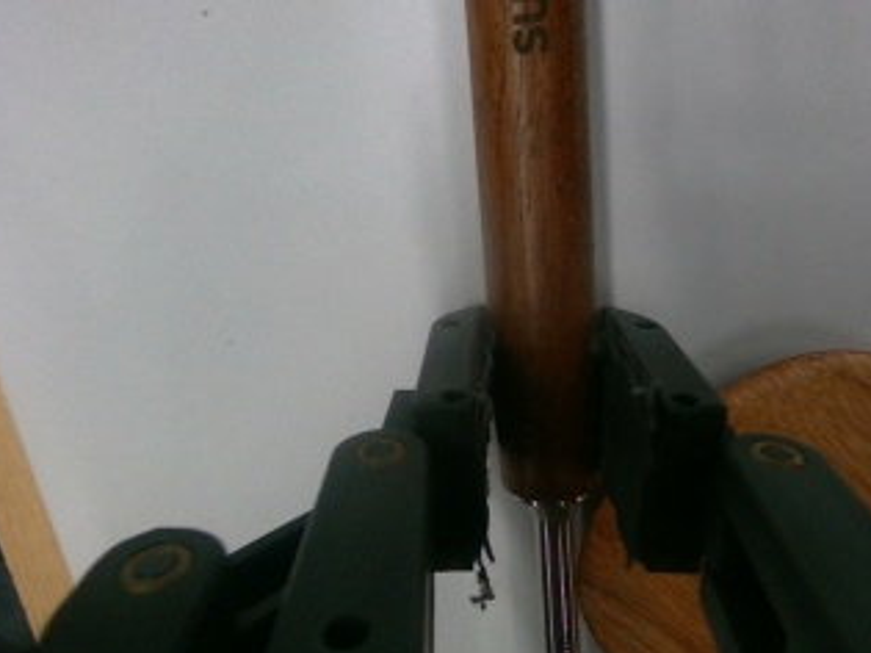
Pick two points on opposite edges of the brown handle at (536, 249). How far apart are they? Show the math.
Real size ≈ 1.5 cm
Edges: (483, 251), (591, 247)
Apparent size = √((591 − 483)² + (251 − 247)²) = 108 px
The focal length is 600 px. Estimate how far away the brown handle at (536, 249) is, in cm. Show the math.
Distance = focal length × real size ÷ apparent size = 600 × 1.5 ÷ 108 = 8.3 cm
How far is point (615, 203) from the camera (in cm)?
10.6
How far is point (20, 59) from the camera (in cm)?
10.6
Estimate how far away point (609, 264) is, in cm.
10.8
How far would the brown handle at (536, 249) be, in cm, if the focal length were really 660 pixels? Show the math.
Distance = focal length × real size ÷ apparent size = 660 × 1.5 ÷ 108 = 9.2 cm
